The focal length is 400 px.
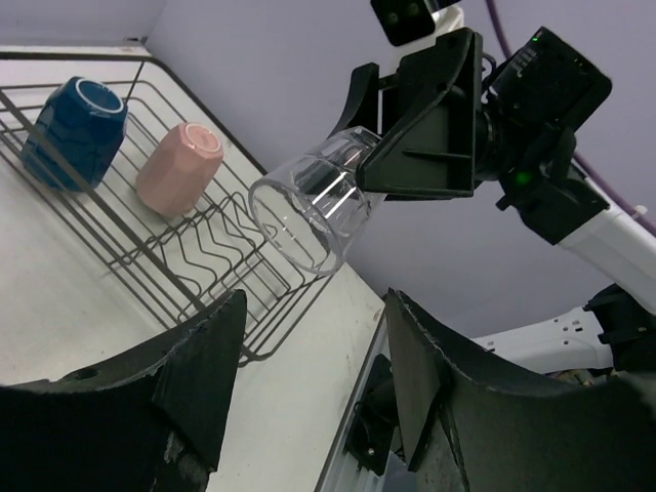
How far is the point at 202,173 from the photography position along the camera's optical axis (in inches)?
19.59

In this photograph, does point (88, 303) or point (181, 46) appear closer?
point (88, 303)

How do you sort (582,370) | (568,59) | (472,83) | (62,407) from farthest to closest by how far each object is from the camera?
(582,370), (568,59), (472,83), (62,407)

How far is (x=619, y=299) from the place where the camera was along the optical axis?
43.7 cm

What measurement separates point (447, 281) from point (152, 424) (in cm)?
79.7

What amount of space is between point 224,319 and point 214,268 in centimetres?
47.3

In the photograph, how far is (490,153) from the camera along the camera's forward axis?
0.303m

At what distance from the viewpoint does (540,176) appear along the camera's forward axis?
12.52 inches

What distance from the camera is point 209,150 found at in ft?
1.616

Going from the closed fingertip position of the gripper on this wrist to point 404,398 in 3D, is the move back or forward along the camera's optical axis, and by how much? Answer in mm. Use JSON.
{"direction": "back", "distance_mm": 35}

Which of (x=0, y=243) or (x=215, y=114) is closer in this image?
(x=0, y=243)

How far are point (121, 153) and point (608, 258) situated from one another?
62.0 centimetres

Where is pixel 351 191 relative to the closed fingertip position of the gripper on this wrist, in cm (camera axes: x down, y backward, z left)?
(-5.4, -5.5, -1.7)

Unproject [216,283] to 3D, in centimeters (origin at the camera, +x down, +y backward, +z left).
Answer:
(4.8, -55.2, 16.3)

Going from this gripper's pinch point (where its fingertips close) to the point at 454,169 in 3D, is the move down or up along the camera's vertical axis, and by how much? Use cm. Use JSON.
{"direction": "up", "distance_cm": 7.3}

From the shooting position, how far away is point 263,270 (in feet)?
2.086

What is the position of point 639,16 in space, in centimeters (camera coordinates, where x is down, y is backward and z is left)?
(-32.3, -55.2, -42.4)

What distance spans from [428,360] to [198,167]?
1.504 ft

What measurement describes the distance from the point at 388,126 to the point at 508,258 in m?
0.566

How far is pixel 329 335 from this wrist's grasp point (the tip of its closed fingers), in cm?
51.9

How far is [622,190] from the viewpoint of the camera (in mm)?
648

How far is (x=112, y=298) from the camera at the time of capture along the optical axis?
0.442 metres

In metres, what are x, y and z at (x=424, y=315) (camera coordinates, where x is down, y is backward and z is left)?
(0.019, -0.118, -0.027)

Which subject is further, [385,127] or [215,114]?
[215,114]

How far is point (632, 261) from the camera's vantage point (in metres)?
0.374

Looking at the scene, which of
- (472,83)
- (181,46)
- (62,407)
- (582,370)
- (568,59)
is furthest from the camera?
(181,46)

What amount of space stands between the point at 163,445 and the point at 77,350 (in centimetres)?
38.8
